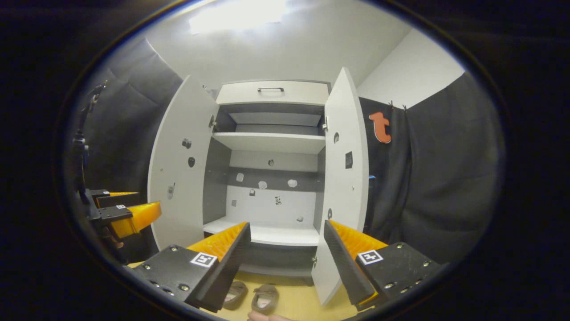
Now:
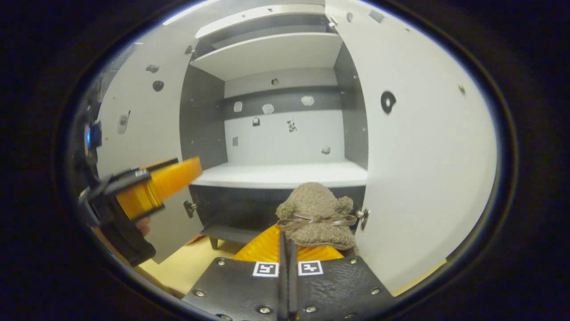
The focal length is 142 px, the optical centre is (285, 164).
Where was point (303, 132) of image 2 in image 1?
[286, 205]
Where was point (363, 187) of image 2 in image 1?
[315, 247]
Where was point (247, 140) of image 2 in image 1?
[243, 204]
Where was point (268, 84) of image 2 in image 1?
[265, 163]
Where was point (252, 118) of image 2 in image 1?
[249, 189]
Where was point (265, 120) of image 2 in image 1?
[259, 192]
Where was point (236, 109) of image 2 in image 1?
[238, 178]
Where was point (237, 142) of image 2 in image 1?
[235, 204]
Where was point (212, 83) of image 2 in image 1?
[223, 154]
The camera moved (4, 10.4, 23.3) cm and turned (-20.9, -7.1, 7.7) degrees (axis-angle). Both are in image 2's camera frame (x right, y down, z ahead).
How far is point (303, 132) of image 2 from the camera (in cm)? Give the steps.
In image 1: (286, 205)
Lens distortion: too large to triangulate
Estimated depth ≈ 52.5 cm
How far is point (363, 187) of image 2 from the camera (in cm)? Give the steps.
In image 1: (315, 247)
Lens distortion: too large to triangulate
Estimated depth ≈ 27.6 cm
